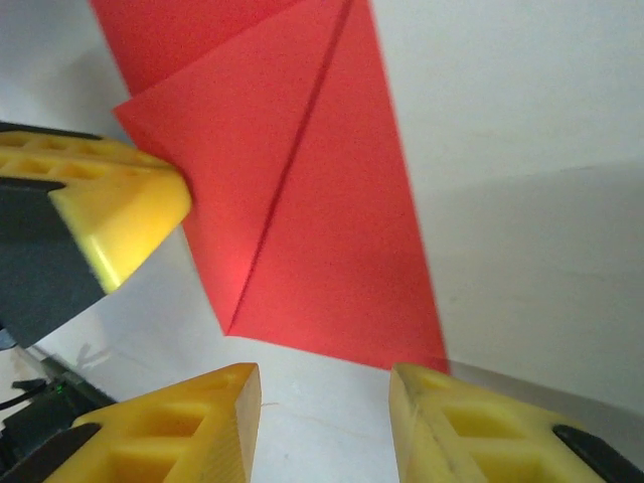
1. What's the spatial distance between the surface at <162, 297> and the surface at <629, 160>? Use mm. A rough figure will do. Leave out the unit.
188
2. What's the spatial distance between the surface at <556, 269> and the surface at <315, 333>? Use mm. A rough figure will do. Leave out the unit.
76
3. What's the spatial distance between the surface at <114, 298> and the surface at <428, 437>? Use mm. A rough figure will do. Leave out the unit.
229
4. Quick one: depth of the surface at <629, 160>? Use mm. A rough figure will do. Leave out the unit.
62
5. Quick one: depth of the surface at <315, 333>? Use mm. A rough figure will do. Leave out the unit.
129
6. Depth check: is the surface at <114, 298> in front of the surface at <428, 437> from the camera's point of view?
Nope
7. Which lies at a shorter distance from the camera: the surface at <162, 297> or the surface at <437, 356>?
surface at <437, 356>
8. Say the depth of the surface at <556, 269>. Use mm. A rough figure will do. Leave out the unit.
75
